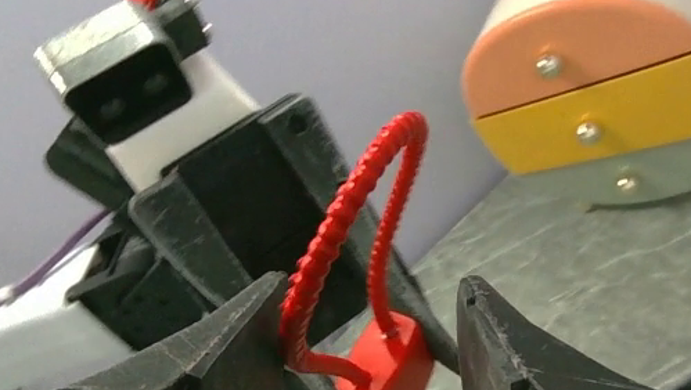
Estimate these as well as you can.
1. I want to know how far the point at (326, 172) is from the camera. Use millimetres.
I'd say 238 millimetres.
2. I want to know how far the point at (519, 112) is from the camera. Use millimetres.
I'd say 538 millimetres.
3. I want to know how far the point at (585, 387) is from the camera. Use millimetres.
I'd say 72 millimetres.
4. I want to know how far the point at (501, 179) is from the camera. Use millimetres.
I'd say 802 millimetres.
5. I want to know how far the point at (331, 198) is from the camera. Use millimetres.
I'd say 237 millimetres.
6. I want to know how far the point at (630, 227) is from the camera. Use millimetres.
I'd say 584 millimetres.
